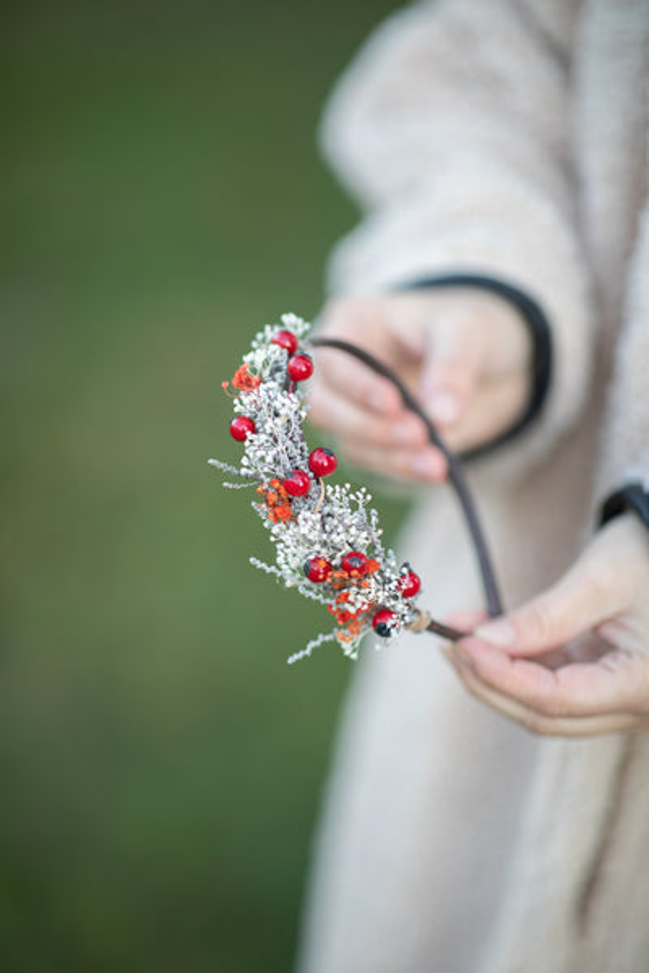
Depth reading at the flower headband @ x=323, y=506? ~39.5 cm
